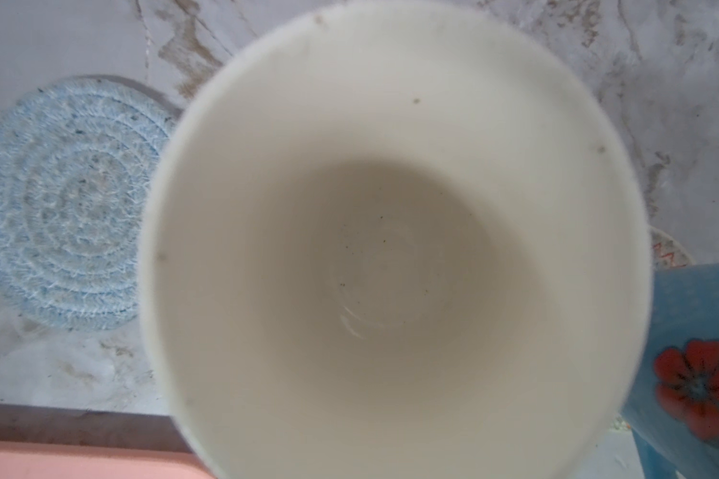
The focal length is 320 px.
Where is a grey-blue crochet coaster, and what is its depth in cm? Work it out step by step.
Position in the image: (68, 156)
Opposite edges: (37, 320), (85, 78)
Size in the image = sqrt((85 - 37)^2 + (320 - 78)^2) = 247 px
True size ≈ 10.6 cm
Depth = focal length * true size / size in the image = 320 * 10.6 / 247 = 13.7 cm
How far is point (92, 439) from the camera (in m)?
0.155
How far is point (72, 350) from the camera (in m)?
0.154
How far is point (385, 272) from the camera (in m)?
0.148
